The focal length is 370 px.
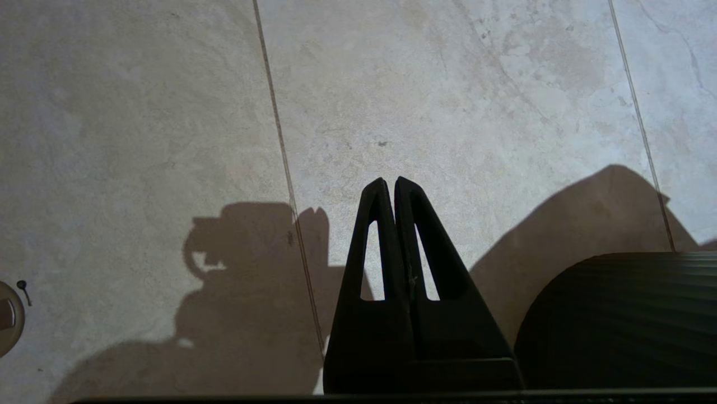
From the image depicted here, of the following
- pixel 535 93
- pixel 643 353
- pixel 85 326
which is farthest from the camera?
pixel 535 93

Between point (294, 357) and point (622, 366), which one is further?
point (294, 357)

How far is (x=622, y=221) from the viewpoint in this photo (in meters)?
0.30

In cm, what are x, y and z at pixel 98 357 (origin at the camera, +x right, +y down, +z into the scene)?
(-17.7, 10.1, 24.4)

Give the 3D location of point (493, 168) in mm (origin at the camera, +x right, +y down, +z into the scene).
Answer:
(105, -31, 287)

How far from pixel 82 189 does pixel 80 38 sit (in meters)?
0.11

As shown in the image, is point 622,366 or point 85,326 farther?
point 85,326

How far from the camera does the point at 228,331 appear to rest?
255 mm

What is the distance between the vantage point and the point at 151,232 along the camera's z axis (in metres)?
0.25

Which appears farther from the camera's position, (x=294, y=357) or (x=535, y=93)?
(x=535, y=93)

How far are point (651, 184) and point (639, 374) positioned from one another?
7.52 inches

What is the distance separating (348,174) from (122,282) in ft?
0.57

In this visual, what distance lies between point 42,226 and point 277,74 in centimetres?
19.4

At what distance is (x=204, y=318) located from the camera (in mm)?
254

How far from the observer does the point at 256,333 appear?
25.7cm

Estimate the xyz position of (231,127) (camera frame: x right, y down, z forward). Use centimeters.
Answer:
(-9.4, -5.9, 26.6)

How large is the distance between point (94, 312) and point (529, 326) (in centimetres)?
30.9

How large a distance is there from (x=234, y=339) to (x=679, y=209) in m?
0.37

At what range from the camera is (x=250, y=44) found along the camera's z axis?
0.896 feet

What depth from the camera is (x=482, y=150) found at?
11.30 inches

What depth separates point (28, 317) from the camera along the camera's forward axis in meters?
0.24

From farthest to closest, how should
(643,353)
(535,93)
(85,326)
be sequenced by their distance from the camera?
(535,93) > (85,326) > (643,353)

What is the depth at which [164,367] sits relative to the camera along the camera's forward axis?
9.78 inches
